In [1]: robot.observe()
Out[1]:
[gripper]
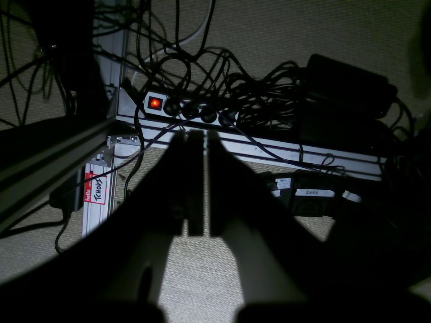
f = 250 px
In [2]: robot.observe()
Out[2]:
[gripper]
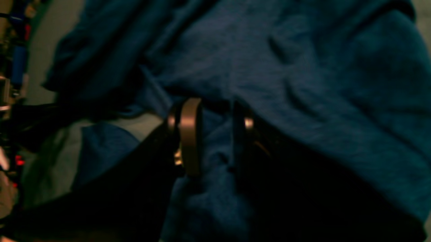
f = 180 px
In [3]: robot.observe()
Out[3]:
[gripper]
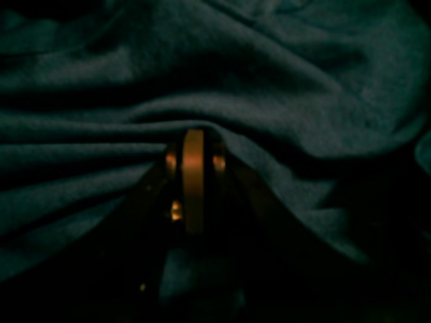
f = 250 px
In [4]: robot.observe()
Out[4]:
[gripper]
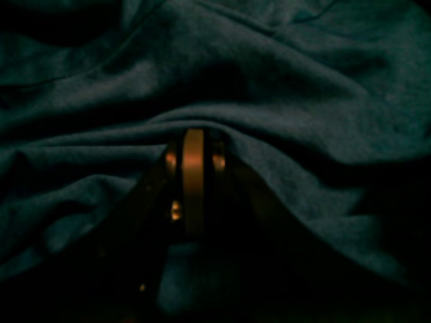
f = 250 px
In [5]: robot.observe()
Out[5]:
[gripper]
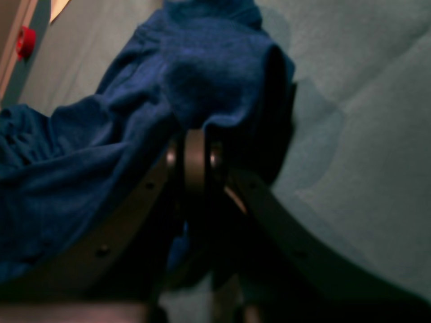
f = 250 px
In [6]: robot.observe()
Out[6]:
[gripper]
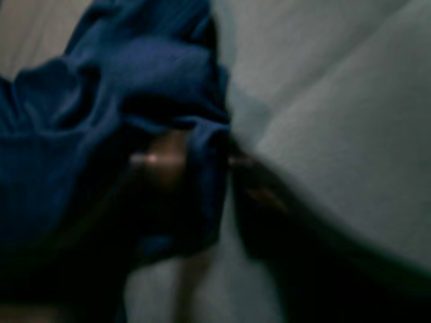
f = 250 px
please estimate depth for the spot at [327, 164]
0.096 m

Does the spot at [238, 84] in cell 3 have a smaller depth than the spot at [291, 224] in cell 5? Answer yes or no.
no

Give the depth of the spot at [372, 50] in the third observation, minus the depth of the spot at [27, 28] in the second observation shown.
-0.421 m

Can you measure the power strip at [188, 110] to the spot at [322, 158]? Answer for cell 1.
0.298 m

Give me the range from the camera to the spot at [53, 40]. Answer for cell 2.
0.409 m

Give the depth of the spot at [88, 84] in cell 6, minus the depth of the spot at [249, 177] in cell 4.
0.073 m

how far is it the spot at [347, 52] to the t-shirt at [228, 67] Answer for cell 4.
0.051 m

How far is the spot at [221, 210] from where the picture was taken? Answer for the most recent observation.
0.105 m

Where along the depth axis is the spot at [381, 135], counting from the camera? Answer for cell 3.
0.102 m

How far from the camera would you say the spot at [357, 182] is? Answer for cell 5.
0.099 m

